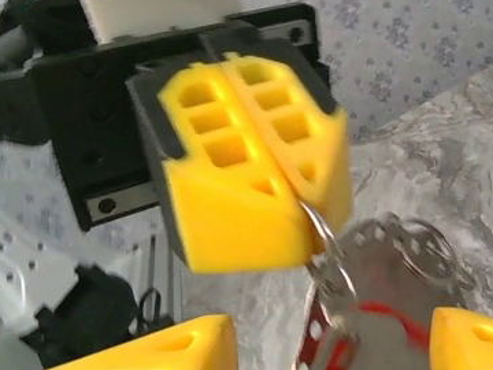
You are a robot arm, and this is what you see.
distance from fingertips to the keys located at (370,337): 3.1 centimeters
